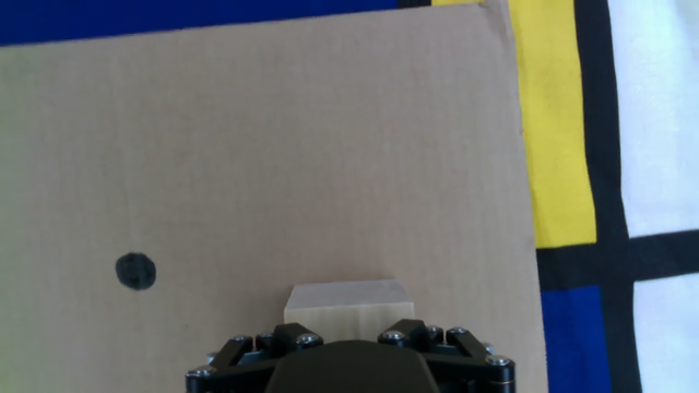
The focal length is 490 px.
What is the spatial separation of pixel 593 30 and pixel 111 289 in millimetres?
314

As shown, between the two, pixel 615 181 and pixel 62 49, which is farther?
pixel 615 181

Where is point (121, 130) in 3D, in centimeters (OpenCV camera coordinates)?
(-12.9, -4.1, 27.5)

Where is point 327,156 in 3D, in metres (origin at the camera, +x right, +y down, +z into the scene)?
(-0.015, -0.027, 0.281)

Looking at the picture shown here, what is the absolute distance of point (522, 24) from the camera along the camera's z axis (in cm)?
28.8

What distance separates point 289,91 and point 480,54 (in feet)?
0.36

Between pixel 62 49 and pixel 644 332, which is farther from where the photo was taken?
pixel 644 332

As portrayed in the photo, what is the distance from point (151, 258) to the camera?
0.28 m

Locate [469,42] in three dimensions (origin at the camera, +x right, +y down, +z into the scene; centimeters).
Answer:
(6.6, -9.3, 28.4)

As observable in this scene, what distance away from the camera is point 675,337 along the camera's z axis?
0.30m

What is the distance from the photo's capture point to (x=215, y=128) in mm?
278

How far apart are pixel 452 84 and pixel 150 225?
0.620 ft

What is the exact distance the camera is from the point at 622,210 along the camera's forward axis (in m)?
0.29

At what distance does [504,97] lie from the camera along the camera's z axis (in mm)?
286

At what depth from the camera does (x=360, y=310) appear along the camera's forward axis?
0.658 ft

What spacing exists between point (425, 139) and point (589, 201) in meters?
0.10

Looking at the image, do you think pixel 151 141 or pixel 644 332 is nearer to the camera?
pixel 151 141

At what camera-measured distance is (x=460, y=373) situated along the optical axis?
138 mm

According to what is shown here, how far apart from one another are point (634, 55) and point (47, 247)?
35.4 cm

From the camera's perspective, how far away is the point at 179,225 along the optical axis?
0.912 feet

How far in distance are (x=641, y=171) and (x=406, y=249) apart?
14.8cm
